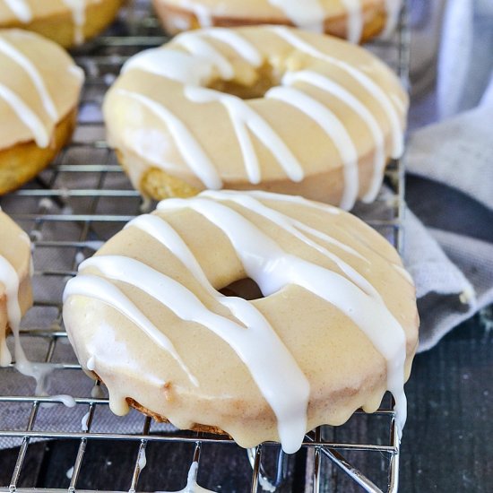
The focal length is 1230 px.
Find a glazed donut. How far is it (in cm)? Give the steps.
Location: (236, 339)
Edge pixels: (64, 309), (416, 323)
Size in pixels = sqrt((416 - 64)^2 + (323 - 309)^2) = 352 px
Physical size ≈ 8.3 cm
Depth = focal length * physical size / size in pixels = 1230 * 8.3 / 352 = 29.0 cm
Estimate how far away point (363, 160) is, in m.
0.356
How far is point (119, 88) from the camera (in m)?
0.372
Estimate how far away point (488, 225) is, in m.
0.397
